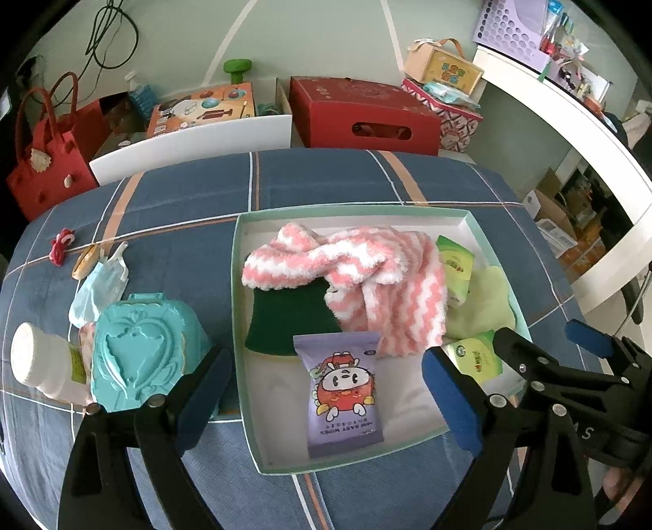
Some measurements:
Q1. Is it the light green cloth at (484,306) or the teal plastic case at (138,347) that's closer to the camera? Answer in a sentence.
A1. The nearer one is the teal plastic case.

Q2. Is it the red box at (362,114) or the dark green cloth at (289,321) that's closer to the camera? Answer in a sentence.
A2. The nearer one is the dark green cloth.

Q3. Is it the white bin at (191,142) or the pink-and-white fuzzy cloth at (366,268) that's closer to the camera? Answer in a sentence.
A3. The nearer one is the pink-and-white fuzzy cloth.

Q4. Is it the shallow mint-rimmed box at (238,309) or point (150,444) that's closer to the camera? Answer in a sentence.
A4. The nearer one is point (150,444).

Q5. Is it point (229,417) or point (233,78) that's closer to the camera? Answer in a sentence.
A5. The nearer one is point (229,417).

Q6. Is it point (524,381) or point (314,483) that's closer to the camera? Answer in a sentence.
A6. The nearer one is point (314,483).

